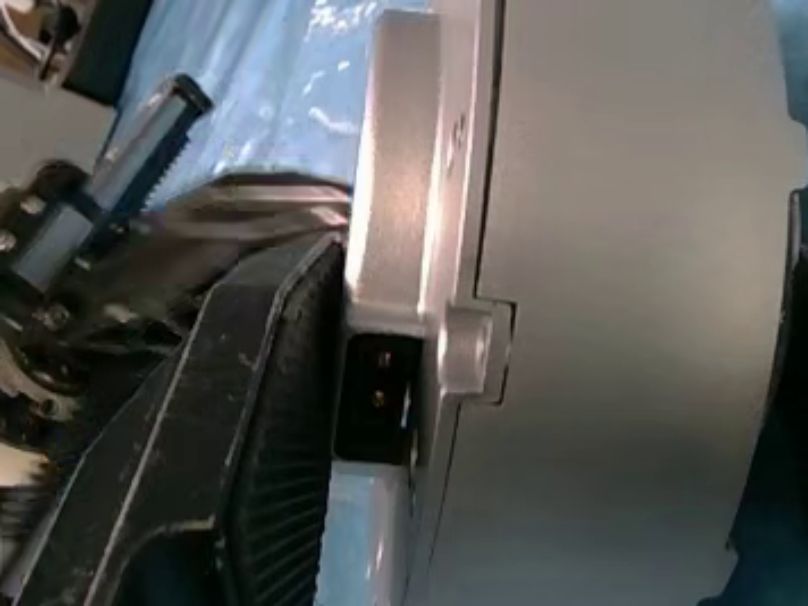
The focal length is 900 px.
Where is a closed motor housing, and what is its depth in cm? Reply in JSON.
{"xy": [604, 287], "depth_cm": 7.5}
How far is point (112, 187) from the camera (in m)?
0.193
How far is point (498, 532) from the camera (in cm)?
8.0
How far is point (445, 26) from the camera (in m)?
0.097
